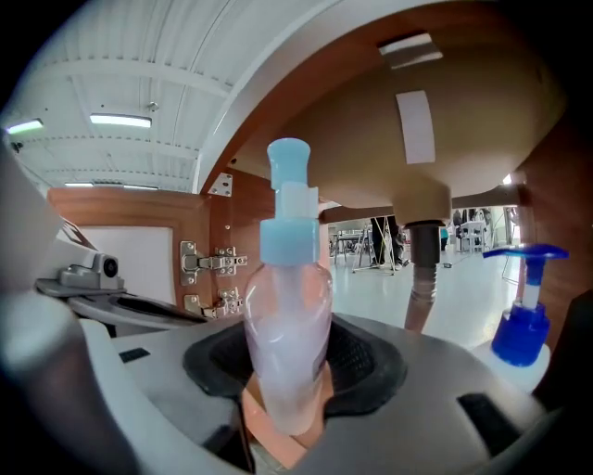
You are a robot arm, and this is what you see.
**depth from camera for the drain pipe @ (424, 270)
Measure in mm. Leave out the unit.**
129

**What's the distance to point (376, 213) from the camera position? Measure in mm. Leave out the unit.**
317

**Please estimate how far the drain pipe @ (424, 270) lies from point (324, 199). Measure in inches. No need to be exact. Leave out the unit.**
14

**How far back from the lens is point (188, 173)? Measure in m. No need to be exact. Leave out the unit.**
3.29

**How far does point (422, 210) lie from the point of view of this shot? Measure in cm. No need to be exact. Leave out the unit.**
12

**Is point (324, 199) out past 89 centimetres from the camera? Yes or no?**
no

